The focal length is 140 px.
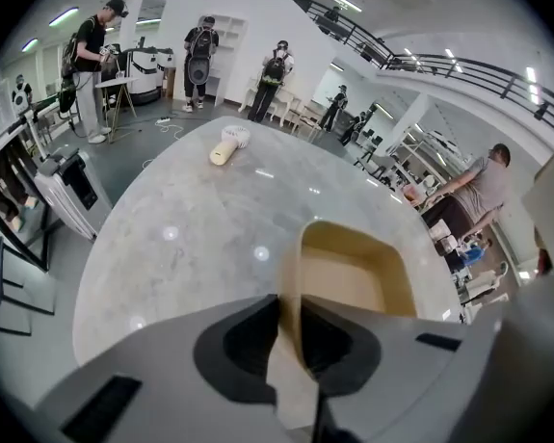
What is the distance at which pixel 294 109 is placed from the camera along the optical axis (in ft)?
8.905

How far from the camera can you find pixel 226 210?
19.3cm

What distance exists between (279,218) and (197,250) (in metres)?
0.124

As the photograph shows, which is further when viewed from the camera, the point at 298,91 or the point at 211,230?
the point at 298,91

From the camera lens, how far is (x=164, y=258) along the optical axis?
0.412 feet

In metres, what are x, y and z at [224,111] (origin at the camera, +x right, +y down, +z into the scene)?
(-1.044, -2.164, 2.400)

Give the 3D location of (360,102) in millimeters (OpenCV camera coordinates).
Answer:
(2729, -3976, 3648)

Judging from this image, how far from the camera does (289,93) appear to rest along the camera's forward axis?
7.617ft

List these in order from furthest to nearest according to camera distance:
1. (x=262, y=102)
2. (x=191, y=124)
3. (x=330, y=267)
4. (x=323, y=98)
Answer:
(x=323, y=98) → (x=262, y=102) → (x=191, y=124) → (x=330, y=267)

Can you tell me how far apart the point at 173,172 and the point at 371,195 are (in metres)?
0.541

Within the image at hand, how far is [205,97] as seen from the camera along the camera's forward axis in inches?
102.95

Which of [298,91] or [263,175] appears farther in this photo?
[298,91]

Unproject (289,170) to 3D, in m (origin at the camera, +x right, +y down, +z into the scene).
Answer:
(0.028, -0.115, 0.321)

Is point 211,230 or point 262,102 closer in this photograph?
point 211,230

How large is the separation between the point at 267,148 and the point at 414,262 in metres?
0.521

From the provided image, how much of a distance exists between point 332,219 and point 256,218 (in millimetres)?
154

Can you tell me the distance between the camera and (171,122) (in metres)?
1.616

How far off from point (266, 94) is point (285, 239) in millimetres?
3115

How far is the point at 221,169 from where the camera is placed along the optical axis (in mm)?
238

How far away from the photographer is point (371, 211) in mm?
372

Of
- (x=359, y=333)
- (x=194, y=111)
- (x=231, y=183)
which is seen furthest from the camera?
(x=194, y=111)

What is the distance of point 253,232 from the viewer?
0.616 ft

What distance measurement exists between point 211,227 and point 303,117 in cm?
293.8
